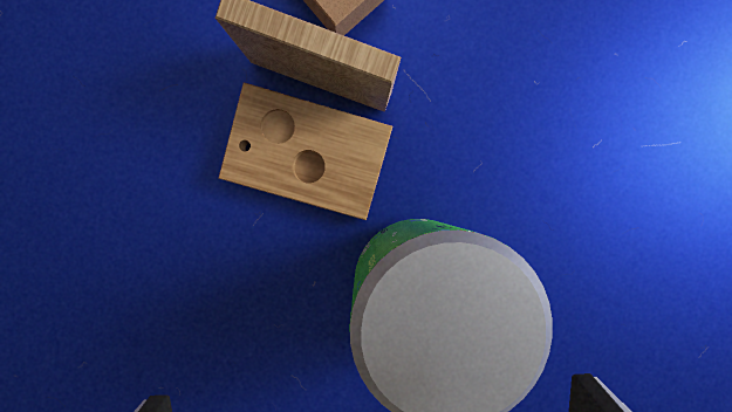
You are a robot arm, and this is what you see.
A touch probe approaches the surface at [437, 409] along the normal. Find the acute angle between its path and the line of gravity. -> Around 0 degrees
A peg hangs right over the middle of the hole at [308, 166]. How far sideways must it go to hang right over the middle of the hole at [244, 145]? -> Around 3.7 centimeters
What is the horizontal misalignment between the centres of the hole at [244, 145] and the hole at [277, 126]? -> Around 2.1 centimeters
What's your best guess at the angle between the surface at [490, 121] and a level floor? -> Around 0 degrees
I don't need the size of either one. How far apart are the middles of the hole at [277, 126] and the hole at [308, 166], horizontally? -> Around 2.7 centimeters
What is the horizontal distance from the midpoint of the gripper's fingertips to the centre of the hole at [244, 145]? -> Around 11.1 centimeters
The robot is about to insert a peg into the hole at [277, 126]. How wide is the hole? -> Around 1.9 centimeters
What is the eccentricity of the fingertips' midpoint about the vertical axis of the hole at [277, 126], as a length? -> Around 11.1 centimeters
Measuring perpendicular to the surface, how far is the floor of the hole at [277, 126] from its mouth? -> Around 0.4 centimeters
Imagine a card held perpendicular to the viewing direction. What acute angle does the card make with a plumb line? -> Around 89 degrees
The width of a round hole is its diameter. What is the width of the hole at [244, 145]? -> Around 0.6 centimeters
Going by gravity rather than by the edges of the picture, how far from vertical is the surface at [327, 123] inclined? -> Around 90 degrees
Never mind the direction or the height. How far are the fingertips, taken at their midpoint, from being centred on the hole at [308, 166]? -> Around 8.4 centimeters
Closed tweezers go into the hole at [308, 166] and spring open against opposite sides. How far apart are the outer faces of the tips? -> Around 1.8 centimeters
